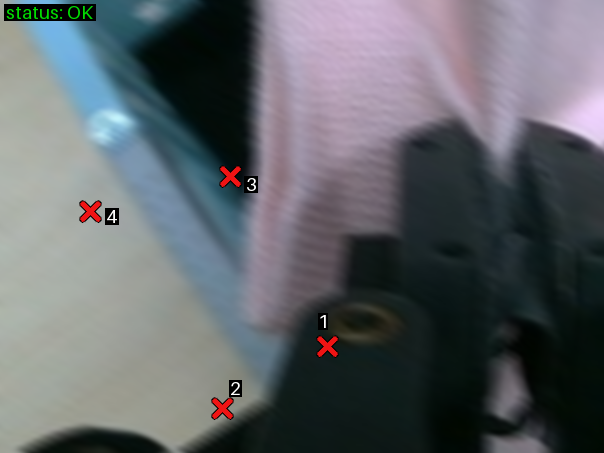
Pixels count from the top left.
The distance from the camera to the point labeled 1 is 0.071 meters.
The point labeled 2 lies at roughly 0.283 meters from the camera.
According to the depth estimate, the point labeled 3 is 0.280 meters from the camera.
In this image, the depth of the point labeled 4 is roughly 0.298 meters.
